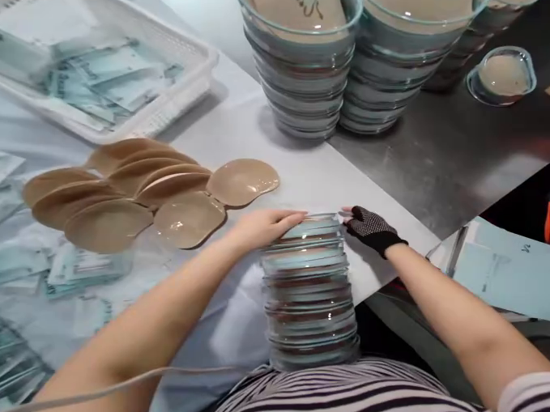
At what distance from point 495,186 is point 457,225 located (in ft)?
0.58

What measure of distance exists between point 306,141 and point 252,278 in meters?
0.43

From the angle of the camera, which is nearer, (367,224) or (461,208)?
(367,224)

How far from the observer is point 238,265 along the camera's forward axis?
535mm

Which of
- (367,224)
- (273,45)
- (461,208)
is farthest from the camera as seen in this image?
(461,208)

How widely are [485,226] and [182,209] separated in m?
0.65

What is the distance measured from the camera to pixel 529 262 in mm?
454

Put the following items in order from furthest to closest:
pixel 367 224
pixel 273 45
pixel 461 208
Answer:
pixel 461 208 → pixel 367 224 → pixel 273 45

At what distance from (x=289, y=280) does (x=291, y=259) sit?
0.05 metres

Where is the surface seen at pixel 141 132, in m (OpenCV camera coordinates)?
(-0.246, -0.184, 0.574)

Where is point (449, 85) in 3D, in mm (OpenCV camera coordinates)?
(423, -391, 567)

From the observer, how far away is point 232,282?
540 millimetres

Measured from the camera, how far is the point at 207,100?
2.097ft

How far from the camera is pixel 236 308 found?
1.781ft

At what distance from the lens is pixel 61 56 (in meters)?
0.62

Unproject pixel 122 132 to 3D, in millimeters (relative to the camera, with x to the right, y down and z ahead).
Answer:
(-255, -167, 528)

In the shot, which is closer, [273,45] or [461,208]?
[273,45]

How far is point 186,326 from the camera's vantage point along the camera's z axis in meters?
0.32

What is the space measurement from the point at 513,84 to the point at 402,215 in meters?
0.48

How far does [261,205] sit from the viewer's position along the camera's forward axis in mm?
574

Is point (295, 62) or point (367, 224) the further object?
point (367, 224)

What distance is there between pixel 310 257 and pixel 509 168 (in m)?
0.62

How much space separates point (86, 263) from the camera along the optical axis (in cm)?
59.2
